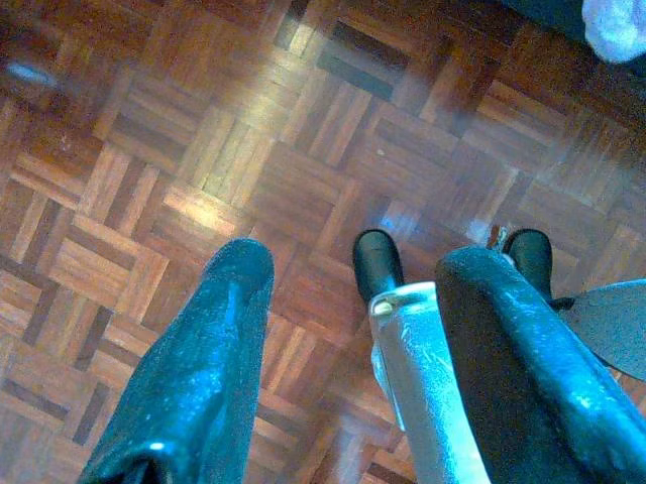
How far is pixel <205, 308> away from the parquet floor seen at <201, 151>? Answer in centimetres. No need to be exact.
About 64 cm.
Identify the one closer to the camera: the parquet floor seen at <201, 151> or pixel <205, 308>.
Pixel <205, 308>.
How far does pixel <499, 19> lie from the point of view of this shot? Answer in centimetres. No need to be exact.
About 61 cm.
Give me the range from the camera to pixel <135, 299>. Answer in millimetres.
About 699 mm.
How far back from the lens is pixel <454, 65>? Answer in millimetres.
About 623 mm.
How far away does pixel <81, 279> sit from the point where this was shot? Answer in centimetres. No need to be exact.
About 70 cm.
